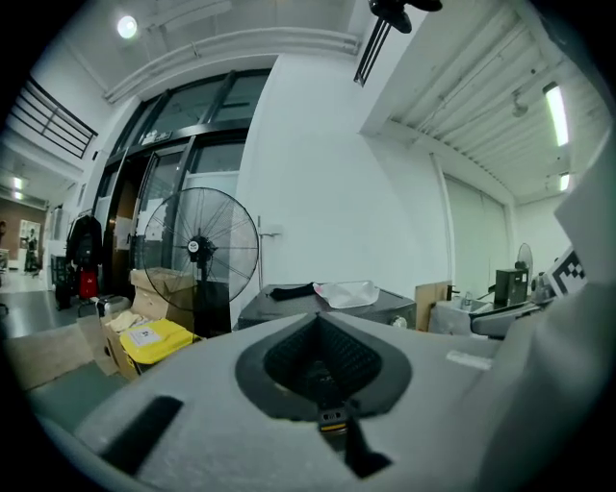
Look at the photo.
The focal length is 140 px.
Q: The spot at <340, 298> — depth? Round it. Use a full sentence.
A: Measured from the camera, the spot at <340, 298> is 45 centimetres away.
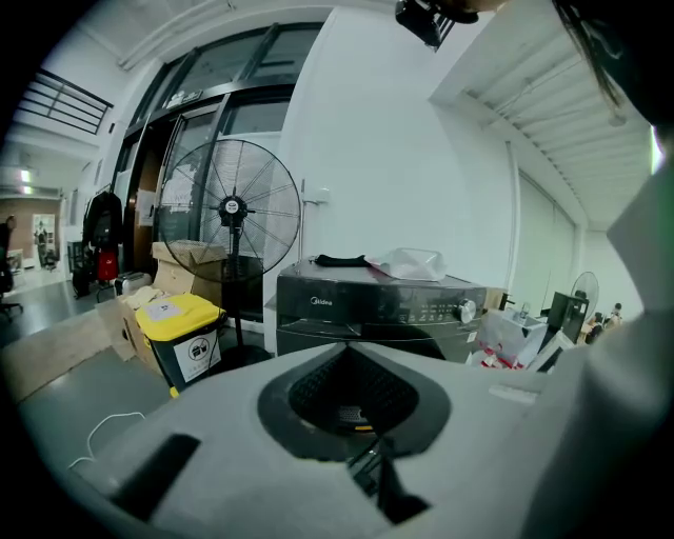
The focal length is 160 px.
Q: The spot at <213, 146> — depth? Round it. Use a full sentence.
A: Measured from the camera, the spot at <213, 146> is 114 centimetres away.
